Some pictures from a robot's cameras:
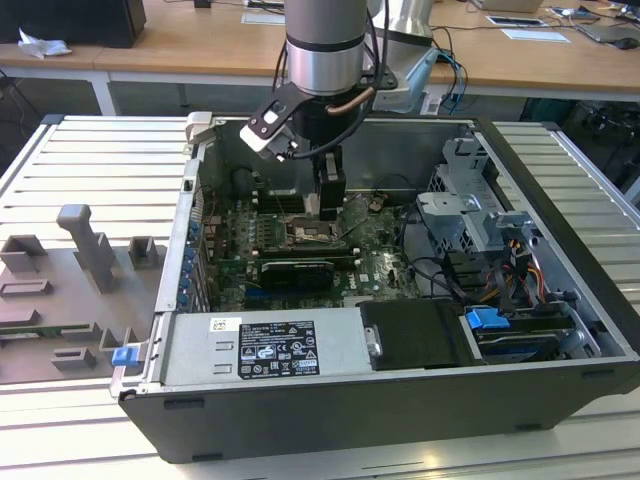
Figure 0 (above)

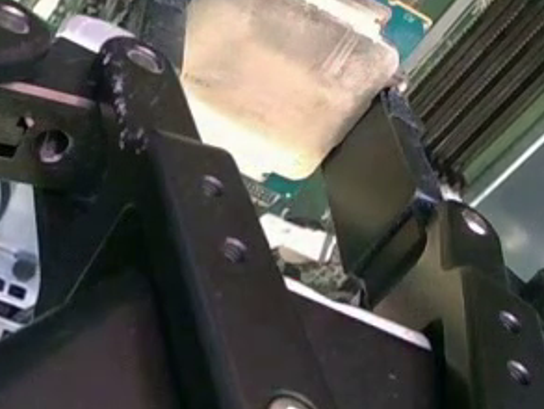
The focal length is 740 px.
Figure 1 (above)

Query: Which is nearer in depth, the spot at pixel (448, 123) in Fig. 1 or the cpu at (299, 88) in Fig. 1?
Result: Should be the cpu at (299, 88) in Fig. 1.
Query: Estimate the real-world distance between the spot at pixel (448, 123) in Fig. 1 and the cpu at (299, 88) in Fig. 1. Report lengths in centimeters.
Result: Approximately 13.5 centimetres.
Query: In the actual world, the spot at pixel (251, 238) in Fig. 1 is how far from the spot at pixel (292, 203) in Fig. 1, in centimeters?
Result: Somewhere around 21.0 centimetres.
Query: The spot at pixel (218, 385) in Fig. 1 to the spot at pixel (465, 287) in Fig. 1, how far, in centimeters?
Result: It's about 4.7 centimetres.
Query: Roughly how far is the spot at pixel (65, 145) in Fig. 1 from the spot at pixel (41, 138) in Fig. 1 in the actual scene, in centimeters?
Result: My estimate is 0.4 centimetres.
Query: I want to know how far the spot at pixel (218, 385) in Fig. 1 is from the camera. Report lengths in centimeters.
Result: It's roughly 6.5 centimetres from the lens.
